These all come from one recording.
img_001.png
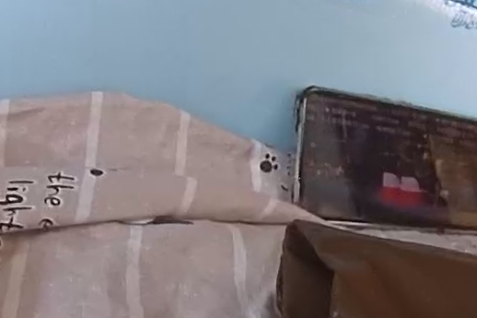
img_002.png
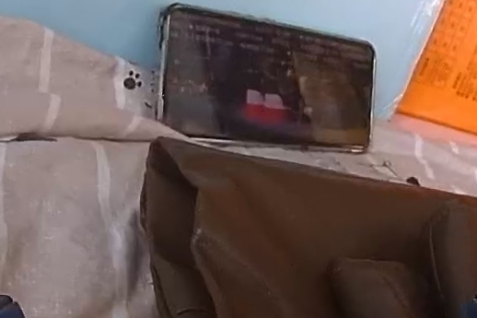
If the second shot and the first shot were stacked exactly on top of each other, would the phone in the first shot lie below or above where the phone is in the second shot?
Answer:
below
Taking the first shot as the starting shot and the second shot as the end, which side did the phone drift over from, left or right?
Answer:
right
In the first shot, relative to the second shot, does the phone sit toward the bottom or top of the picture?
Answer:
bottom
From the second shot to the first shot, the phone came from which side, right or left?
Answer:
left
